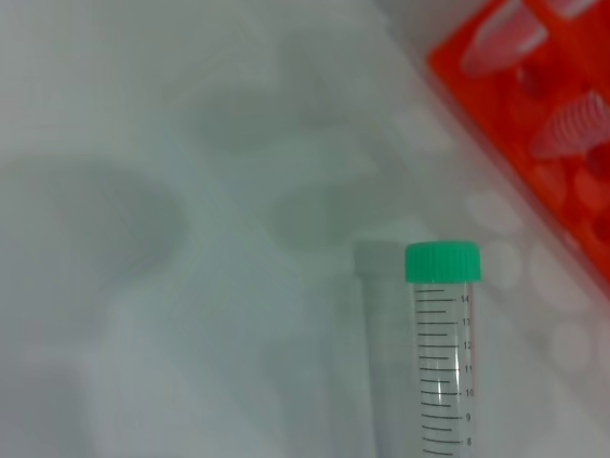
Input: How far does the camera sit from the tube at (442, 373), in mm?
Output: 194
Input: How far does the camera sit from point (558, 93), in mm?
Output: 229
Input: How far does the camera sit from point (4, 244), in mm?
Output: 174
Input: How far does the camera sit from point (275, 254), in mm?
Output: 200
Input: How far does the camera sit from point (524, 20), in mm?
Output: 195
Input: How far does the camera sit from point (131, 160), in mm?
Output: 190
